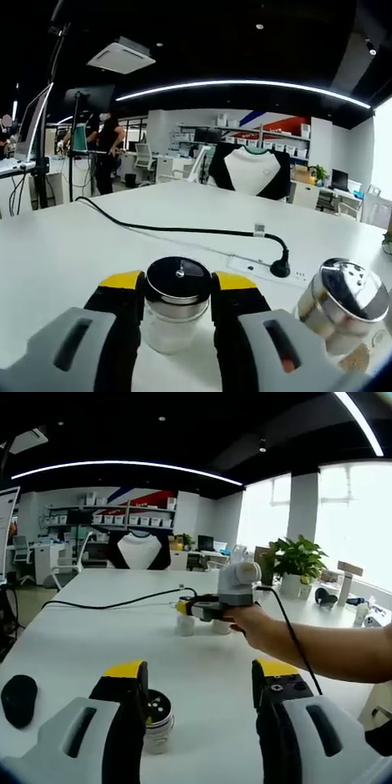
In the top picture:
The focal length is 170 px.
Does the surface at 294,254 fall at a range of less than 0.2 metres from the camera? -> no
What distance separates the white power strip at 261,268 from the camera? Use metres. -> approx. 0.258 metres
Which is nearer to us in this shot, the white worktop at 41,261 or the surface at 154,126? -> the white worktop at 41,261
The surface at 210,321 — depth? Use metres. -> approx. 0.151 metres
How far away from the viewer does the surface at 188,109 sit? Use metres. -> approx. 5.260 metres
Is it the case that the surface at 297,246 lies farther from the camera than the surface at 314,228? -> no
At what distance from the camera does the surface at 44,123 appear? Use metres. -> approx. 0.388 metres
